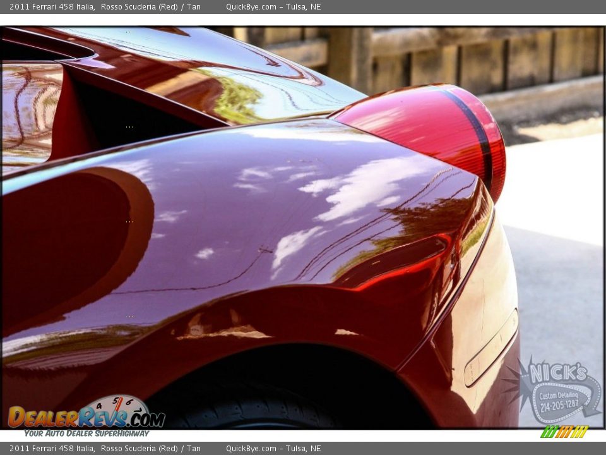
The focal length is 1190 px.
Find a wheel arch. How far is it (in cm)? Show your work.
Position in the image: (312, 381)
Endpoints: (151, 396), (421, 401)
Size in pixels = sqrt((421 - 151)^2 + (401 - 396)^2) = 270 px
True size: about 41.7 cm
Depth = focal length * true size / size in pixels = 1190 * 41.7 / 270 = 183.8 cm
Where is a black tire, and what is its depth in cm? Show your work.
Position in the image: (243, 409)
Endpoints: (154, 406), (336, 420)
Size in pixels = sqrt((336 - 154)^2 + (420 - 406)^2) = 183 px
True size: about 27.0 cm
Depth = focal length * true size / size in pixels = 1190 * 27.0 / 183 = 175.6 cm
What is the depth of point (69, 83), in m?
2.149
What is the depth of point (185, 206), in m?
1.738
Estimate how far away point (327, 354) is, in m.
1.811
